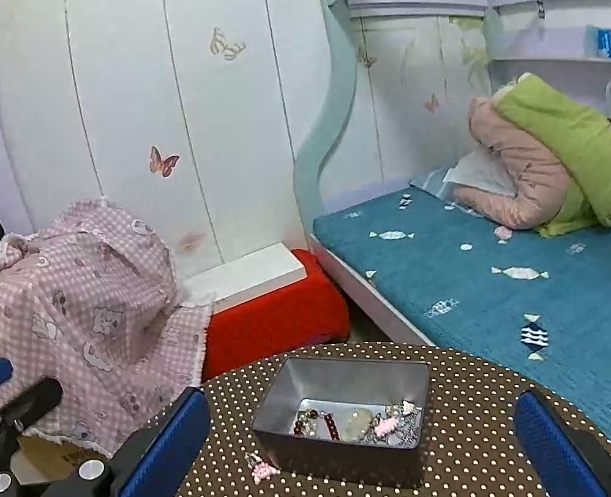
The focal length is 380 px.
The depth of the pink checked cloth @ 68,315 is 76 centimeters.
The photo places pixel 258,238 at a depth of 163 centimeters.
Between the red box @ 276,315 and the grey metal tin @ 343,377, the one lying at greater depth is the red box.
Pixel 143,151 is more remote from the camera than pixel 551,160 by 33 centimeters.
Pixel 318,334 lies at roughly 145 centimeters from the camera.
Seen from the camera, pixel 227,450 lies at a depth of 35 centimeters.
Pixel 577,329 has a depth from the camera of 70 centimeters.
